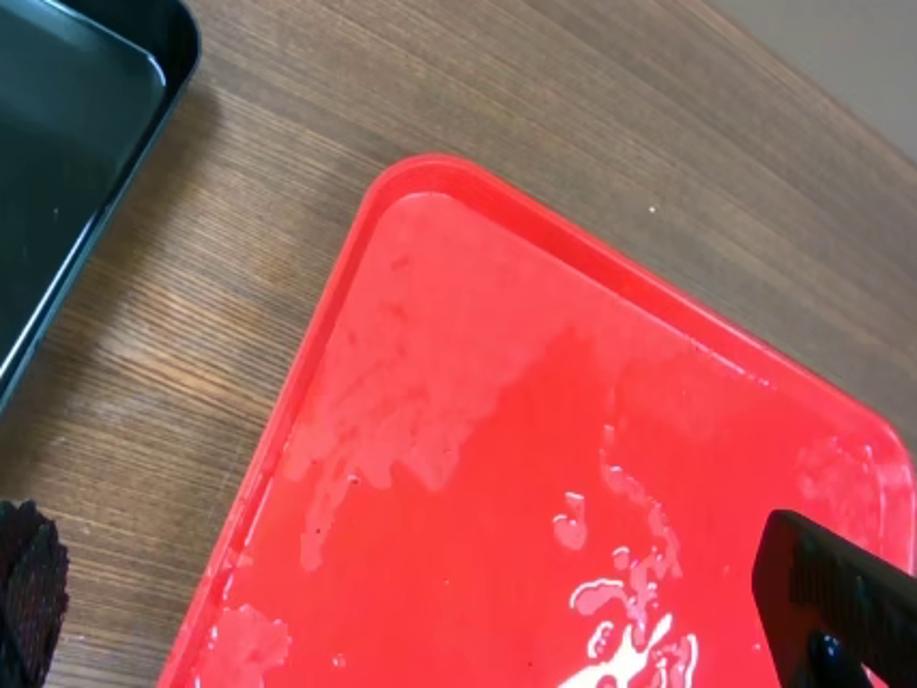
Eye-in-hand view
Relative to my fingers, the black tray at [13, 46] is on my left.
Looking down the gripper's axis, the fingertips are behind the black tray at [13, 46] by 223 mm.
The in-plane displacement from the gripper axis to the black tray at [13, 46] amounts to 159 mm left and 43 mm up.
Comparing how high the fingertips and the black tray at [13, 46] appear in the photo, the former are lower.
